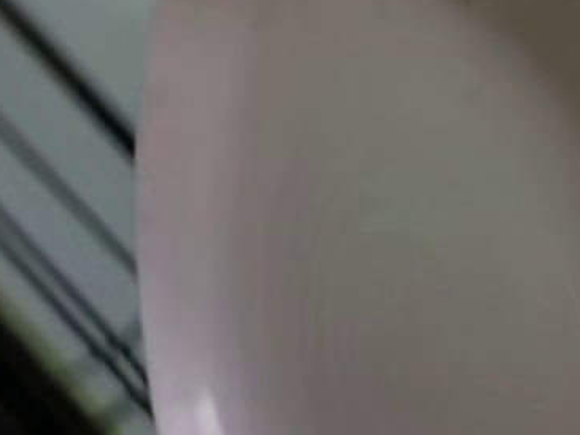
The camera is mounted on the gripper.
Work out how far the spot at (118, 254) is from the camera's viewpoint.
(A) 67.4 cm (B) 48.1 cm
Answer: B
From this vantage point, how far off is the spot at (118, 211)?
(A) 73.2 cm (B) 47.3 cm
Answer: B
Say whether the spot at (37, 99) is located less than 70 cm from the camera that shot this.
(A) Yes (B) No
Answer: A
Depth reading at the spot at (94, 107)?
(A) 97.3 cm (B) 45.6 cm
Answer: B
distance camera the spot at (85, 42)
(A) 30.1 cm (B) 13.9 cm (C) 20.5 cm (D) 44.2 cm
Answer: D
